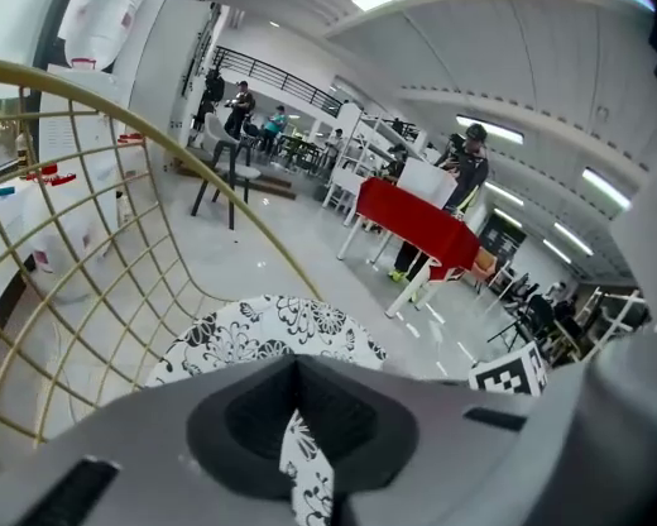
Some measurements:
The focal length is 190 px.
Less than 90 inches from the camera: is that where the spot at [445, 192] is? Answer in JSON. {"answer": true}
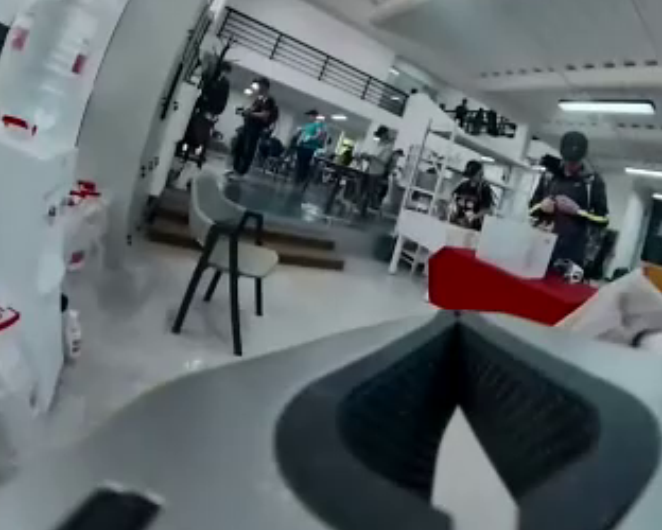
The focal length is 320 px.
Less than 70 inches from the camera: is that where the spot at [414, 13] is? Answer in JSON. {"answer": false}
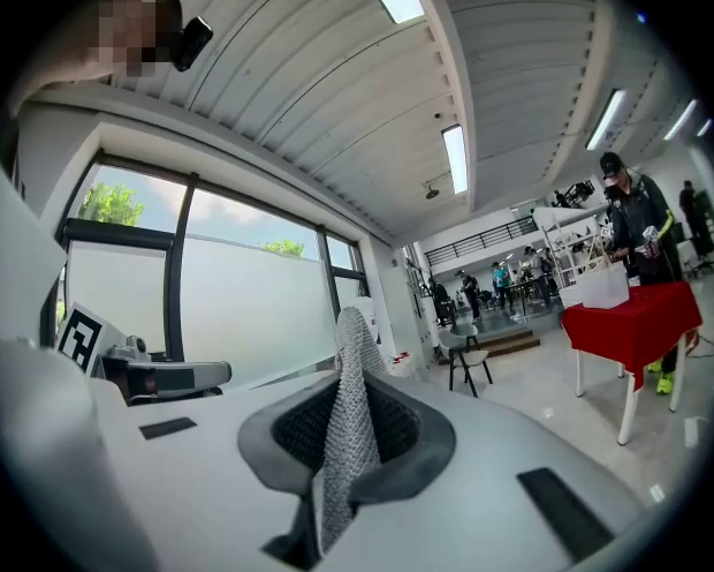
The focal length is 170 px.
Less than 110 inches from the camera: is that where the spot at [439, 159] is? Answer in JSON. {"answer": true}
